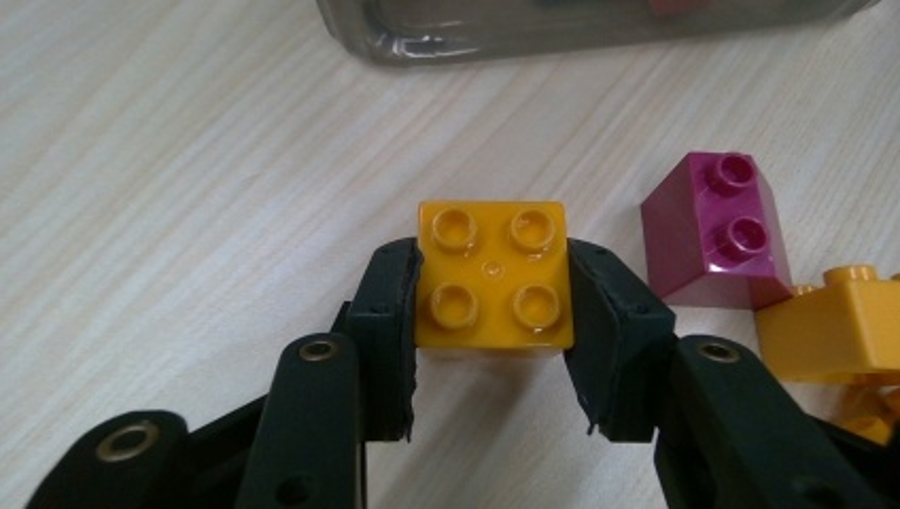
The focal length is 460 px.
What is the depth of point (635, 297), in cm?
7.7
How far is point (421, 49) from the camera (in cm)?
15.5
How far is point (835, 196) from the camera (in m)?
0.141
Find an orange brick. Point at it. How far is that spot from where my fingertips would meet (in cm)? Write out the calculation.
Where the fingertips would meet: pixel (489, 285), depth: about 11.4 cm
Orange brick: pixel (493, 278), depth: about 9.2 cm
Forward = object depth - fingertip depth = 9.2 - 11.4 = -2.2 cm
Right of the fingertips: about -0.1 cm
Down from the fingertips: about -0.3 cm
Total distance = sqrt(forward^2 + right^2 + down^2) = sqrt((-2.2)^2 + (-0.1)^2 + (-0.3)^2) = 2.2 cm
